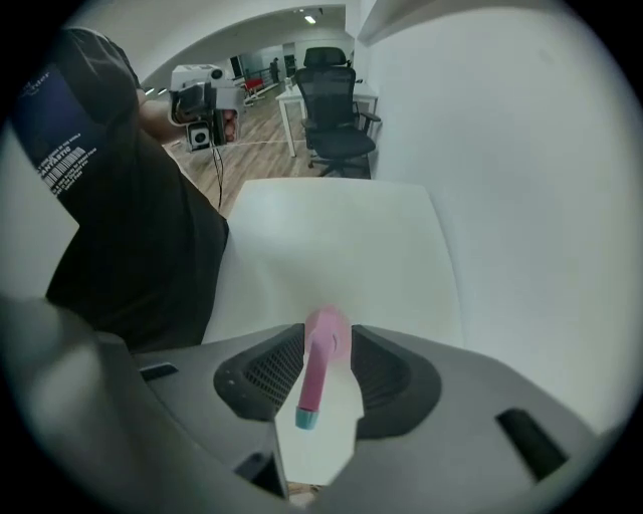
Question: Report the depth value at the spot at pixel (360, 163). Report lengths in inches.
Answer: The depth of the spot at pixel (360, 163) is 58.0 inches.

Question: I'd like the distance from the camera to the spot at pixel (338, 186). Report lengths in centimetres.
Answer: The range from the camera to the spot at pixel (338, 186) is 42.5 centimetres.

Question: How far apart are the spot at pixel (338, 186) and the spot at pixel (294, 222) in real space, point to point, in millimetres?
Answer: The vector from the spot at pixel (338, 186) to the spot at pixel (294, 222) has a length of 173 millimetres.

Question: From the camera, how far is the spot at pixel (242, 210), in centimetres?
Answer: In this image, the depth of the spot at pixel (242, 210) is roughly 40.6 centimetres.

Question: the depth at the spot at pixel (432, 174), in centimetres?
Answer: The camera sees the spot at pixel (432, 174) at a depth of 41.1 centimetres.

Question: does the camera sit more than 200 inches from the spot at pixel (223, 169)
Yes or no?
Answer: No.

